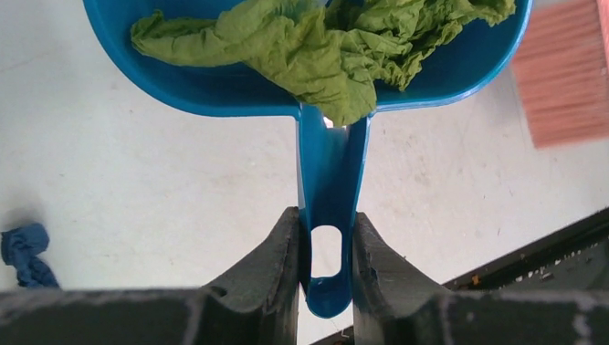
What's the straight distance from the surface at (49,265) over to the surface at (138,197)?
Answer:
About 8.5cm.
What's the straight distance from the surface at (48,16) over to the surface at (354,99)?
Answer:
About 30.4cm.
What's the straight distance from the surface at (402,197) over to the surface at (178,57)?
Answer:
About 29.2cm.
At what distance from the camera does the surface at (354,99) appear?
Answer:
About 10.3cm.
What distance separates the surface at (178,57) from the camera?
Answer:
About 9.5cm.
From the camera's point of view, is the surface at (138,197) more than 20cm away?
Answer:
Yes.
